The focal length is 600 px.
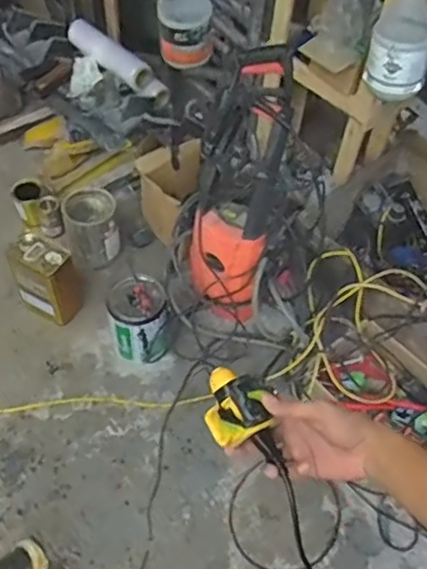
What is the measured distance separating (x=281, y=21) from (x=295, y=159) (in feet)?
1.436

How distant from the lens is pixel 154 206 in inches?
77.91

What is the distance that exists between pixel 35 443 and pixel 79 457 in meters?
0.131

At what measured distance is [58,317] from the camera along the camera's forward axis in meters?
1.755

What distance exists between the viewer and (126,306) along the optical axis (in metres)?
1.604

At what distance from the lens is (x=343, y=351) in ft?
5.320

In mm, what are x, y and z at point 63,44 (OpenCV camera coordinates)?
(-535, -855, 2167)

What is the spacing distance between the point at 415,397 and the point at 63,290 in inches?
40.63

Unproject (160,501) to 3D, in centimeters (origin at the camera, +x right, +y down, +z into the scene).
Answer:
(-13.3, 54.9, 151.3)

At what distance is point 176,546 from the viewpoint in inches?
56.94

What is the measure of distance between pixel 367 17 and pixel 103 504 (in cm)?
155.3

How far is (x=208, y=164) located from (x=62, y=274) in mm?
522

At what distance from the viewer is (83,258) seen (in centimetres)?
194.2

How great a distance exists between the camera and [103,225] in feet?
6.181

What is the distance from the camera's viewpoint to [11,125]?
7.848 feet

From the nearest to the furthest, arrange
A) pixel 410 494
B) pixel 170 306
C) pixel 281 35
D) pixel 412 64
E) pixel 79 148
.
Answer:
pixel 410 494
pixel 412 64
pixel 170 306
pixel 281 35
pixel 79 148

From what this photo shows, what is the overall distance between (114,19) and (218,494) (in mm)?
1865

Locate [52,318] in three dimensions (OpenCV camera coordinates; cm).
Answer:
(-47.6, 10.2, 178.5)

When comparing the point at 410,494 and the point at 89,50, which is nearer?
the point at 410,494

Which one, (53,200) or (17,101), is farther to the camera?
(17,101)

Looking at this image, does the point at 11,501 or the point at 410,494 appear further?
the point at 11,501

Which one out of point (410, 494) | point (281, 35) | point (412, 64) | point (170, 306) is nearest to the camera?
point (410, 494)

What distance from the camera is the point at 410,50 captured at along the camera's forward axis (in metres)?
1.418
